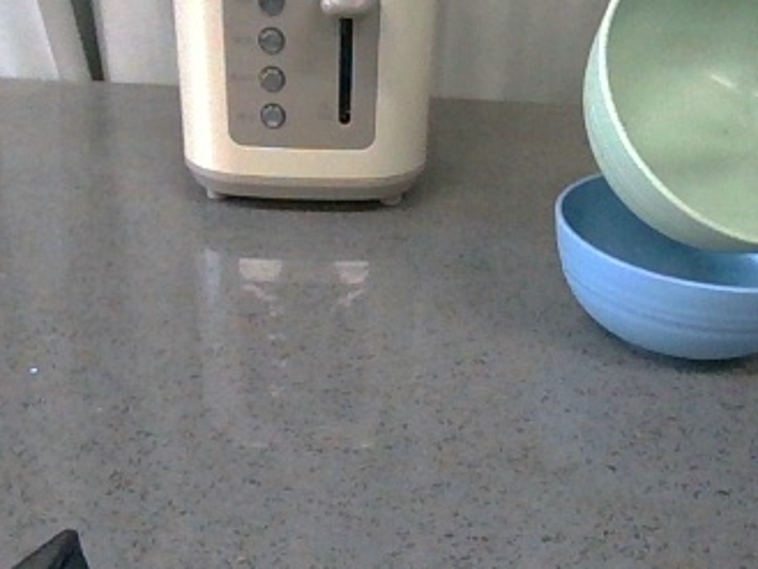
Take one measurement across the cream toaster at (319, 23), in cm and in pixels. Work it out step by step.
Actual size ~ 14.2 cm
Opposite edges: (176, 18), (434, 28)
Apparent size = sqrt((434 - 176)**2 + (28 - 18)**2) = 258 px
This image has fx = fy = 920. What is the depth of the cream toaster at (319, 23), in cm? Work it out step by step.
Depth = focal length * actual size / apparent size = 920 * 14.2 / 258 = 50.6 cm
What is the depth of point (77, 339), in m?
0.432
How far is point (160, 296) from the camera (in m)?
0.470
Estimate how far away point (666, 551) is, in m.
0.326
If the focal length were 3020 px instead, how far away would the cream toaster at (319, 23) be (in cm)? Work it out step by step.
Depth = focal length * actual size / apparent size = 3020 * 14.2 / 258 = 166.2 cm
